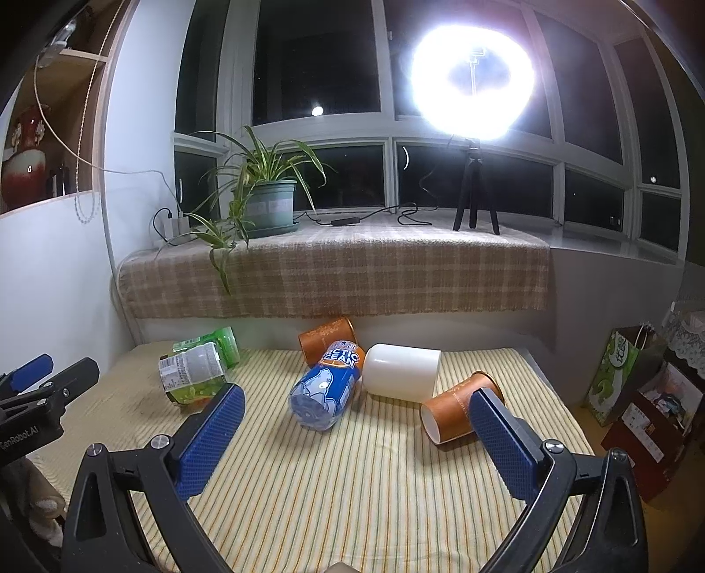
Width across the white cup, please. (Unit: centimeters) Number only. 6.9
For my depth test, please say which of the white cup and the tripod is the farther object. tripod
